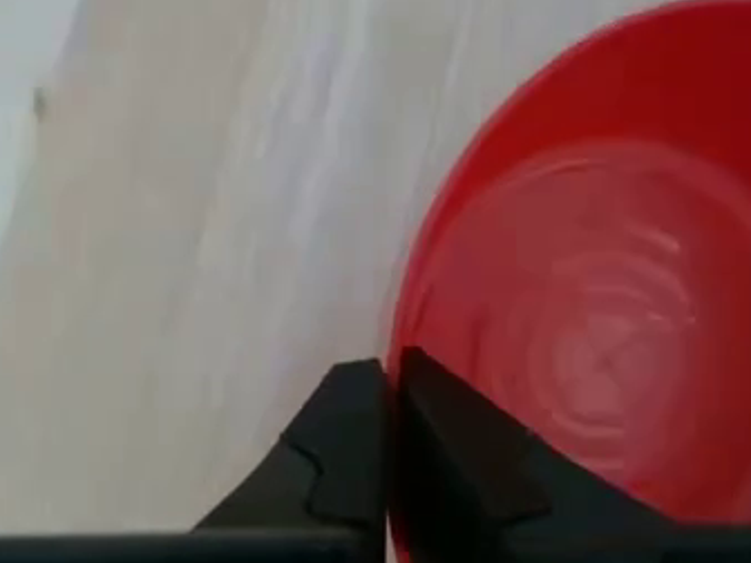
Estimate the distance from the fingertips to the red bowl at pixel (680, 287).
2.6 inches from the fingertips.
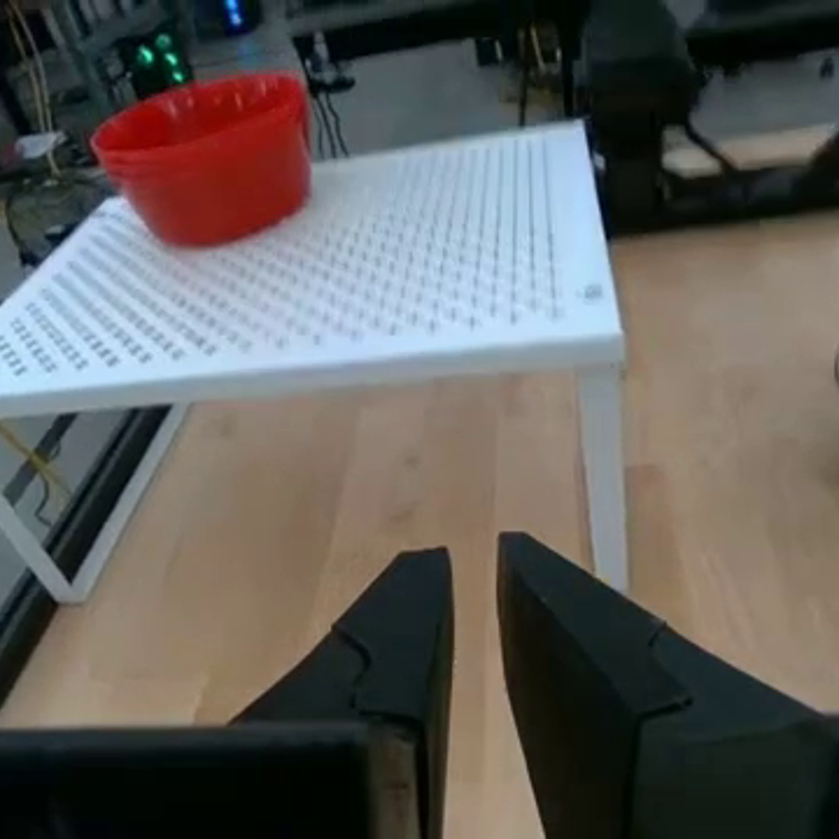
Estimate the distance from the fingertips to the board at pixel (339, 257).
11.1 inches from the fingertips.
